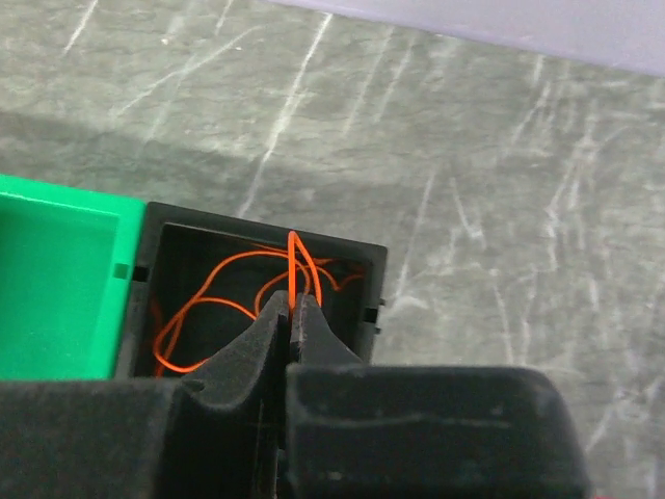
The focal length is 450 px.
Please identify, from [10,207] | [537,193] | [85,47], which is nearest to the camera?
[10,207]

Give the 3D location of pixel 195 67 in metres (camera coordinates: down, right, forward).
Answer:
(-0.123, -0.093, 0.299)

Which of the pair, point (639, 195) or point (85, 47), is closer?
point (85, 47)

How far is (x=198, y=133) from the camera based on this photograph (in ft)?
0.971

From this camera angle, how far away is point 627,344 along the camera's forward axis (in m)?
0.333

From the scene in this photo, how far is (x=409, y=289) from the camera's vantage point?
0.310 meters

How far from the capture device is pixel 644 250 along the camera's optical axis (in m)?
0.342

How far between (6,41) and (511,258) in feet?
1.213

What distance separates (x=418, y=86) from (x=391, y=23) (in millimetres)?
50

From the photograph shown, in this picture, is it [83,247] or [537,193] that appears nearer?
[83,247]

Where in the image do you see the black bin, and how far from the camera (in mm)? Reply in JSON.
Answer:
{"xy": [261, 227], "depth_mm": 218}

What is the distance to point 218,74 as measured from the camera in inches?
11.87

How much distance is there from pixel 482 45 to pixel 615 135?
122 millimetres

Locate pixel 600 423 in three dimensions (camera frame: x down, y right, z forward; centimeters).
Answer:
(12.3, 18.8, 32.4)

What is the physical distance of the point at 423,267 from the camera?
313 mm

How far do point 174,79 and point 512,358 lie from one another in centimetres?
29.9

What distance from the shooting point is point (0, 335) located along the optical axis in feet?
0.863

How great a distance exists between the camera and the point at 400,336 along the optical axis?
306 millimetres
